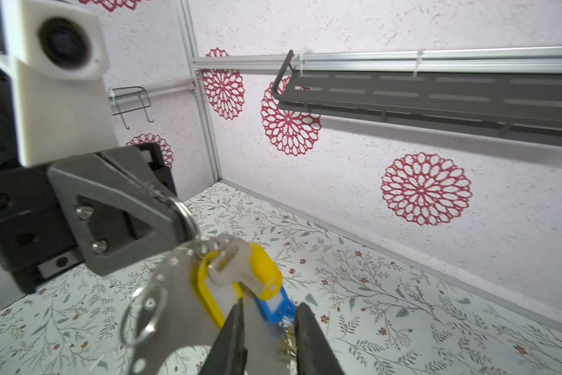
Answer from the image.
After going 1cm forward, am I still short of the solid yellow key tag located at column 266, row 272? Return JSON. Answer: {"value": true}
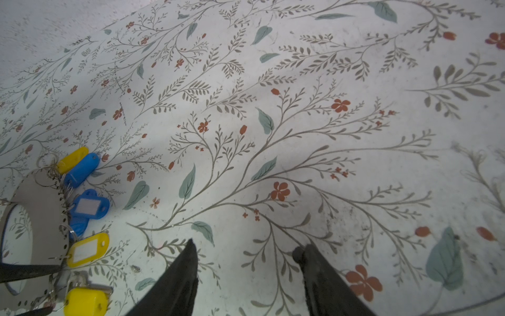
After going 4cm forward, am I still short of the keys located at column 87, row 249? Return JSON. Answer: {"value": true}
